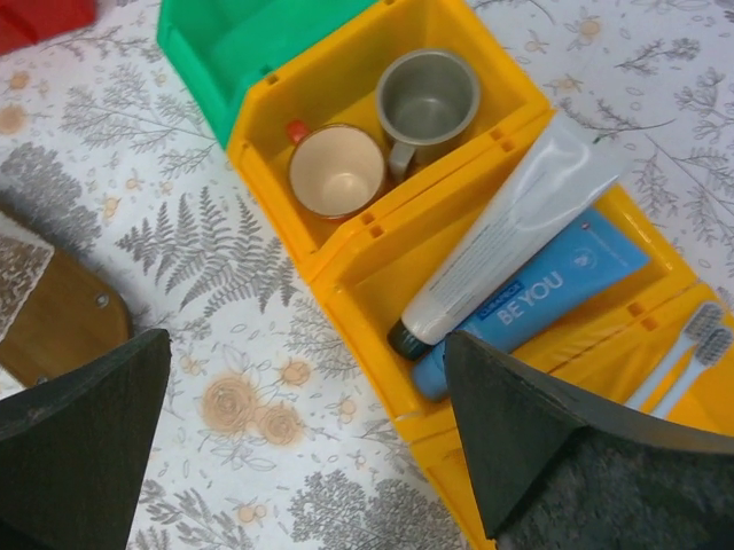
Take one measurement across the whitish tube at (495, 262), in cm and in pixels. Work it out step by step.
Physical span ~ 15.5 cm
Edge pixels: (427, 351), (592, 138)
Span in the image = sqrt((592 - 427)**2 + (351 - 138)**2) = 269 px
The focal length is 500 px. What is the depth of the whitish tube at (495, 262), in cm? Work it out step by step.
Depth = focal length * physical span / span in the image = 500 * 15.5 / 269 = 28.8 cm
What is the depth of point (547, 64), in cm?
36.2
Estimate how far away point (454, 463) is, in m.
0.292
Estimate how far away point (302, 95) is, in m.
0.337
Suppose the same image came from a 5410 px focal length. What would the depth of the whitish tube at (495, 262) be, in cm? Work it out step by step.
Depth = focal length * physical span / span in the image = 5410 * 15.5 / 269 = 311.7 cm
